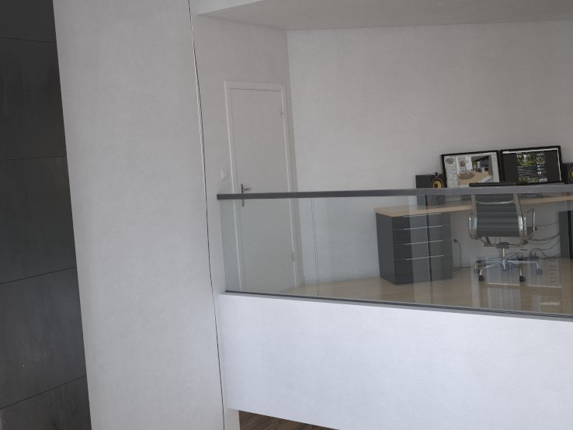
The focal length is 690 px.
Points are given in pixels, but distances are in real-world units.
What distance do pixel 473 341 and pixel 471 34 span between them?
3963 mm

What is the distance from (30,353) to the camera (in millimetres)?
4322

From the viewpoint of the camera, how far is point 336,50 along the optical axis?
7277 millimetres

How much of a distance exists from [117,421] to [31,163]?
2.15 metres

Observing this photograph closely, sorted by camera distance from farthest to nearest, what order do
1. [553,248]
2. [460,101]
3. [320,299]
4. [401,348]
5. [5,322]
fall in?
[460,101] → [320,299] → [401,348] → [553,248] → [5,322]

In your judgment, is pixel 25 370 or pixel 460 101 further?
pixel 460 101

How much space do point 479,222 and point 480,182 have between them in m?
2.00

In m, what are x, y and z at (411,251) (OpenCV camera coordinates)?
(0.96, 0.27, 5.24)

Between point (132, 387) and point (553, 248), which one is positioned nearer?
point (553, 248)

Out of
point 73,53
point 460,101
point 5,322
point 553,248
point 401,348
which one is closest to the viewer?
point 5,322

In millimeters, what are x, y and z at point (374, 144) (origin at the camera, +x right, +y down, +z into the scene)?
(958, -764, 7439)

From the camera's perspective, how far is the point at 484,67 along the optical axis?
7.59 m

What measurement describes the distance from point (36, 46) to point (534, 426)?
416 centimetres

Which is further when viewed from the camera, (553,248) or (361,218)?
(361,218)

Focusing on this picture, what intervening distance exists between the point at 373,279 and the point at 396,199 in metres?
0.68

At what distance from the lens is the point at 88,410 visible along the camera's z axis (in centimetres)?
469

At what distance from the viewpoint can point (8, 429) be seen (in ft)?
13.8

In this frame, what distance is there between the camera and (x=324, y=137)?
7.33 metres

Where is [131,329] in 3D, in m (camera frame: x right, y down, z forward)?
(-1.20, 0.89, 5.42)

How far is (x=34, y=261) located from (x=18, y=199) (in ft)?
1.31

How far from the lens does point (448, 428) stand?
5.14 m

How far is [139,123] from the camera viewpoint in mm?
5477

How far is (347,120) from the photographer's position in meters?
7.36
